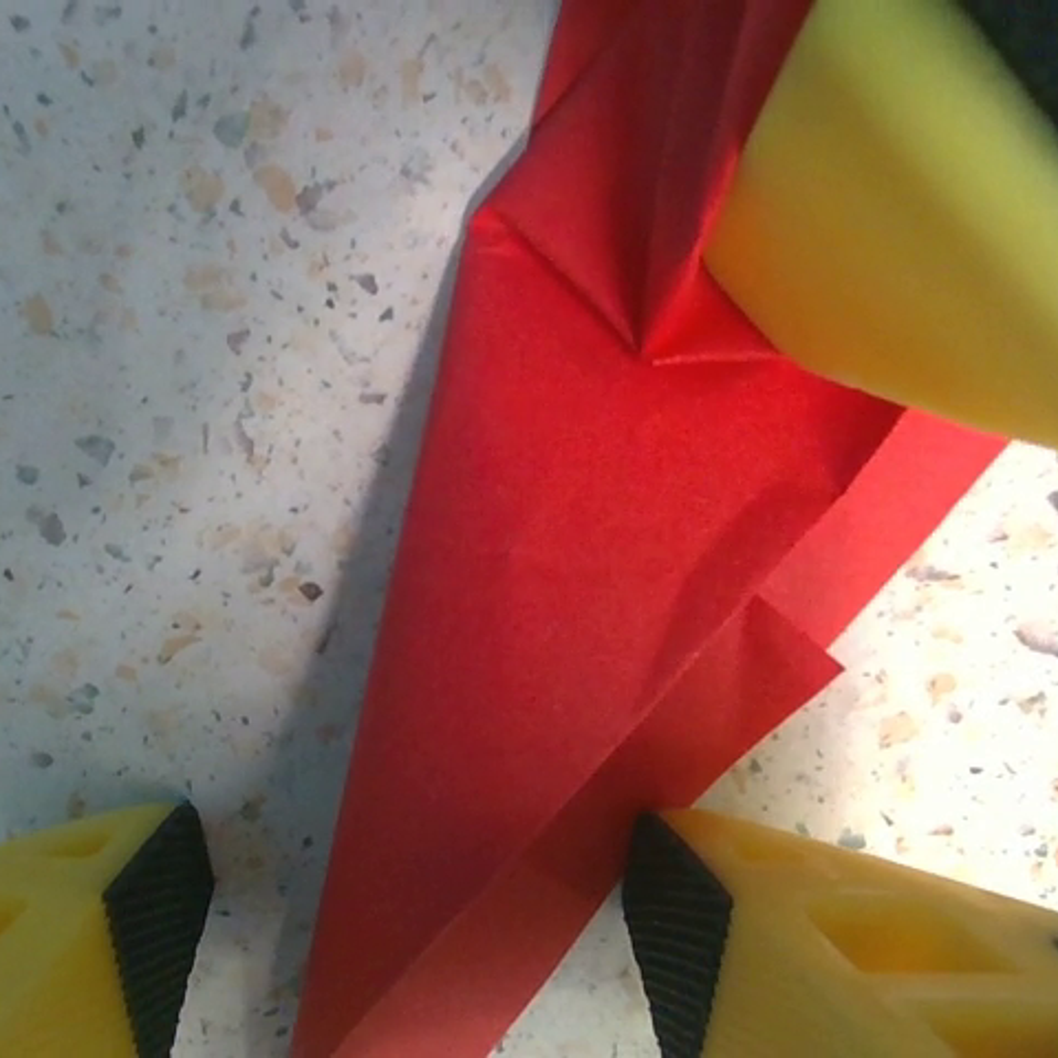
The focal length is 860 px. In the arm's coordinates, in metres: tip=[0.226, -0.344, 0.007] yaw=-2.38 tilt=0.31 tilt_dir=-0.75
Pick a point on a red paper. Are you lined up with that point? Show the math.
Red paper: pixel (655, 512)
Where the gripper would land: (414, 843)
Offset right in the image: about 0.022 m
Offset up in the image: about 0.038 m
Image right, in the arm's axes = (cos(yaw), sin(yaw)) = (cos(-2.38), sin(-2.38)) = (-0.724, -0.690)
Image up, in the arm's axes = (-sin(yaw), cos(yaw)) = (0.690, -0.724)
Move = offset right * image right + offset up * image up = 0.022 * (-0.724, -0.690) + 0.038 * (0.690, -0.724) = (0.010, -0.043) m
Target = tip + move = (0.226, -0.344) + (0.010, -0.043) = (0.236, -0.387) m
Distance to move = sqrt(0.010^2 + (-0.043)^2) = 0.044 m
Lined up (within 0.02 m)? 0.044 >= 0.02, so no
